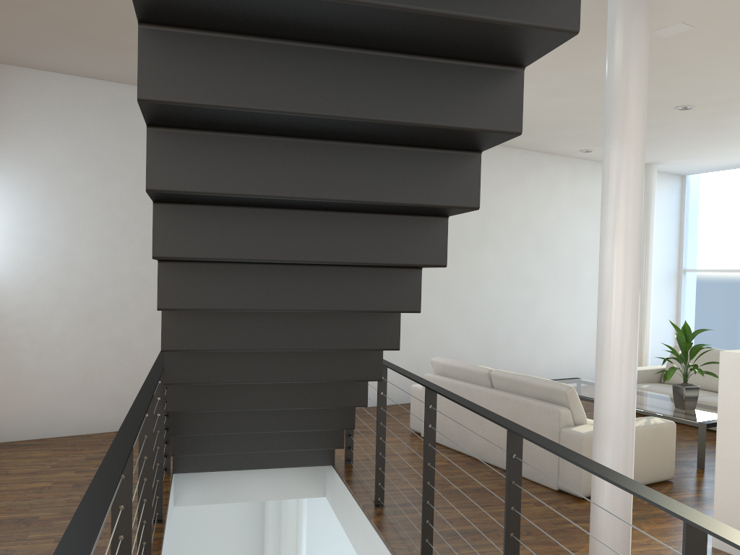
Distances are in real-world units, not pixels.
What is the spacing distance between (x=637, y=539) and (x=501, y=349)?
3.48 m

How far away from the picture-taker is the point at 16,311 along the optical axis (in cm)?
412

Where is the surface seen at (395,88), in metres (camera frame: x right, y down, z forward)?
(0.06, -0.49, 1.53)

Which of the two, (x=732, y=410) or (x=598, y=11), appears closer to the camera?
(x=732, y=410)

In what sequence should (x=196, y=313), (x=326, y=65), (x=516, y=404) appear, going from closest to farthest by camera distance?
(x=326, y=65) → (x=196, y=313) → (x=516, y=404)

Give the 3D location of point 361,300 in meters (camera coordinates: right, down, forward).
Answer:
(-0.03, 0.02, 2.29)

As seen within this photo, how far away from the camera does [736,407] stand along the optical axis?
266 centimetres

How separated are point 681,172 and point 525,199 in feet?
7.65

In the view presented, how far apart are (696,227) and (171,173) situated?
23.9 ft

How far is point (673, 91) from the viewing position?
168 inches

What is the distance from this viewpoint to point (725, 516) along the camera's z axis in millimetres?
2700

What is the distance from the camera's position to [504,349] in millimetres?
6268

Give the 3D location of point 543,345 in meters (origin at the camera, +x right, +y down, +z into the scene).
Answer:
(1.77, 0.53, 6.54)

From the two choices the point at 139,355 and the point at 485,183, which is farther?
the point at 485,183

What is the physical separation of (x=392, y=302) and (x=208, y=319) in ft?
2.27

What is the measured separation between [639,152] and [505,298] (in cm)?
398

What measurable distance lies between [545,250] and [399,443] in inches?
120

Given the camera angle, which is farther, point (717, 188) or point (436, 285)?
point (717, 188)

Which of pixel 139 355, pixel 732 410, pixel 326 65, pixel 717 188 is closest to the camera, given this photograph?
pixel 326 65

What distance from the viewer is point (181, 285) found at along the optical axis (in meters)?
2.13

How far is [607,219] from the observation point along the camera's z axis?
7.78 ft

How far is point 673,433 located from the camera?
363 centimetres

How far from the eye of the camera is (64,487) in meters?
3.30
